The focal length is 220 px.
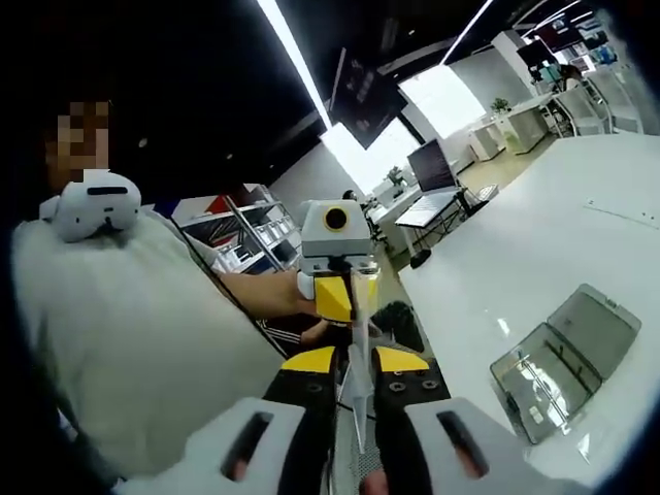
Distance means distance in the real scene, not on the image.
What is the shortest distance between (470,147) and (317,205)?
5456 millimetres

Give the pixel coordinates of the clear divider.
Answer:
(356,387)

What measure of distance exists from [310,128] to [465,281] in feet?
14.81

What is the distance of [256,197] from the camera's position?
2.96m

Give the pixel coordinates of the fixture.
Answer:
(565,361)

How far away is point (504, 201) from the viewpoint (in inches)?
26.81

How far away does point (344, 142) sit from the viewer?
14.070 ft

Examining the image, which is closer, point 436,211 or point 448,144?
point 436,211

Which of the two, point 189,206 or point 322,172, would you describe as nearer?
point 189,206

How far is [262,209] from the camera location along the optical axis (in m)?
2.89

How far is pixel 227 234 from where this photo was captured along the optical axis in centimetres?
243.5

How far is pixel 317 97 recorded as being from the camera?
8.077 ft

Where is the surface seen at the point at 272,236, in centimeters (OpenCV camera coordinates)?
(-91.3, -17.9, 258.7)

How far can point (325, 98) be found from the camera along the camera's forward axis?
119.30 inches

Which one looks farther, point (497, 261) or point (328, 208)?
point (497, 261)

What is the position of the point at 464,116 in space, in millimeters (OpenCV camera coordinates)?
(2817, -3227, 3890)

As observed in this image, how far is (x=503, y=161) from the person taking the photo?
3091 mm

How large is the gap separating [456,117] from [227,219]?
16.914 ft

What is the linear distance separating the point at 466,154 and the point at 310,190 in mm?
3771
